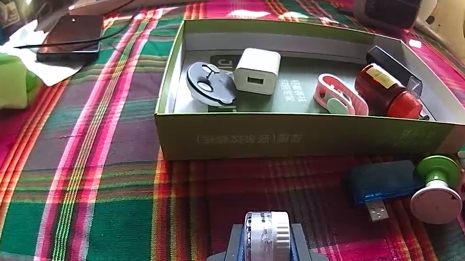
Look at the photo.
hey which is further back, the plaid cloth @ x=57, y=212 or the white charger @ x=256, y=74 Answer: the white charger
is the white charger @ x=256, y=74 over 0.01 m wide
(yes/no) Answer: yes
